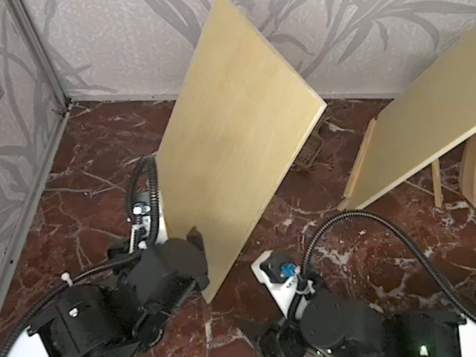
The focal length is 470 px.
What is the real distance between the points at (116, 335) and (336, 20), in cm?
84.6
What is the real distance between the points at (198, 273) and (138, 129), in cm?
71.8
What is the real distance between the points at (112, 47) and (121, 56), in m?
0.034
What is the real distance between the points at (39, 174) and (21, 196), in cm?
7.0
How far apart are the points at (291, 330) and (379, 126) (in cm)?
59.5
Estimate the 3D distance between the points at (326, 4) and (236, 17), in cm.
40.7
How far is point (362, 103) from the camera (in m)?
1.223
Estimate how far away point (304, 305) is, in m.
0.601
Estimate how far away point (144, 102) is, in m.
1.241
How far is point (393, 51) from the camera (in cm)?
116.2
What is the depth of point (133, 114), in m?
1.201
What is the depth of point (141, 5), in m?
1.060
